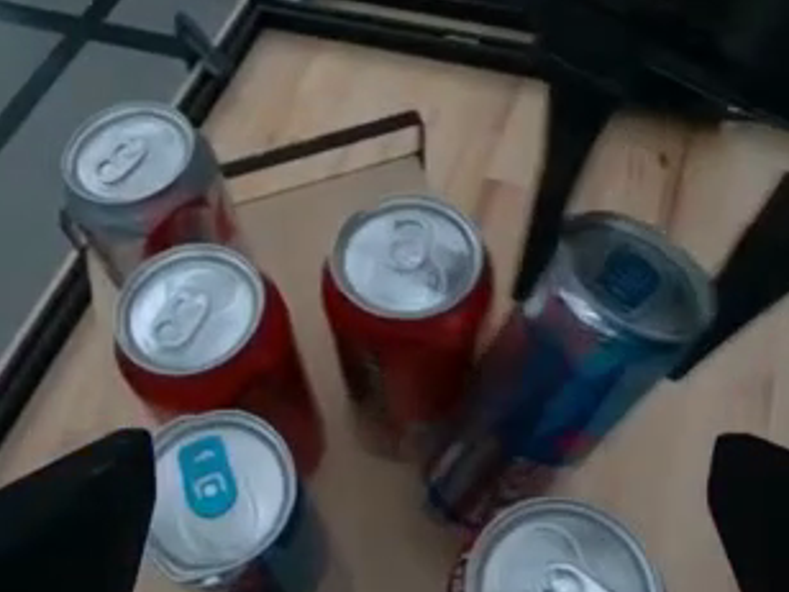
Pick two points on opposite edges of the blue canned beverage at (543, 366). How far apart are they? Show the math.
Real span ≈ 4.9 cm
Endpoints: (495, 338), (627, 417)
Apparent span = √((627 − 495)² + (417 − 338)²) = 154 px
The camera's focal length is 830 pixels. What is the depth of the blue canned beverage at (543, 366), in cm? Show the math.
Depth = focal length × real span ÷ apparent span = 830 × 4.9 ÷ 154 = 26.4 cm
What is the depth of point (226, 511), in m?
0.242
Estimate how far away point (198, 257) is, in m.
0.305
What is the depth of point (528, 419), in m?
0.279
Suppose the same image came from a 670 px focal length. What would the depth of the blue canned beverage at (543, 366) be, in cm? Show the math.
Depth = focal length × real span ÷ apparent span = 670 × 4.9 ÷ 154 = 21.3 cm
